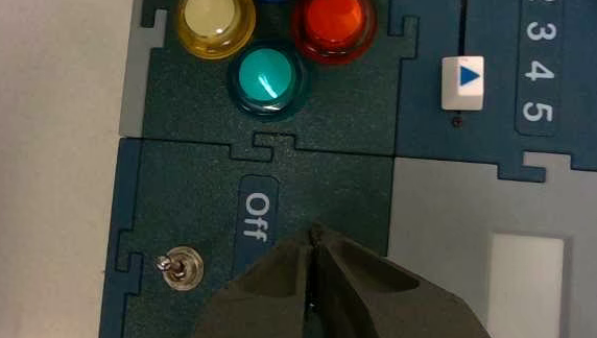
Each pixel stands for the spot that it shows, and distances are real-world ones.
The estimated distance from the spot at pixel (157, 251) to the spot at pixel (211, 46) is 8.2cm.
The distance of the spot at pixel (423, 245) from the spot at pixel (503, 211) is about 3.1cm.
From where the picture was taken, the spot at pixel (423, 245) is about 16.2cm away.
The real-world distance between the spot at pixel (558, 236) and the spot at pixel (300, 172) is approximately 9.4cm.
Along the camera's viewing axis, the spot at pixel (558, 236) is 15.8cm out.
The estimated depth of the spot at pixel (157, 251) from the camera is 17.1cm.
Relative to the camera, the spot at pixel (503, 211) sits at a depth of 16.0cm.
